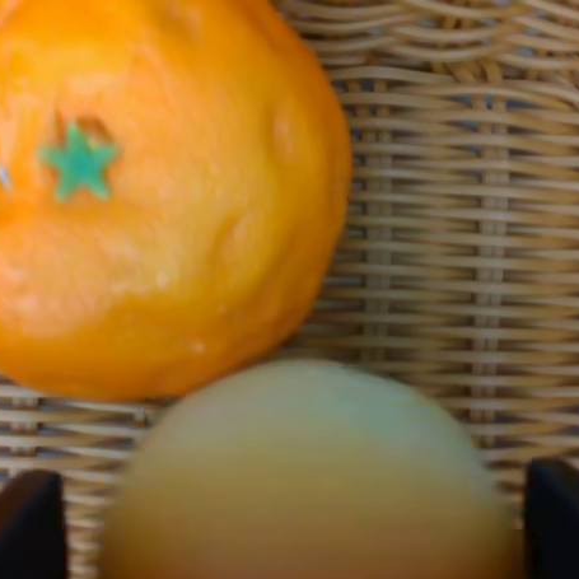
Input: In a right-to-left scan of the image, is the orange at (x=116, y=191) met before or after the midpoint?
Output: after
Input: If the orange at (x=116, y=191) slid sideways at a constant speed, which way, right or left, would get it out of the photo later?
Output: right
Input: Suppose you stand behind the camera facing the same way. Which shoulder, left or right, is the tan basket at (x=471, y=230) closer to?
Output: right
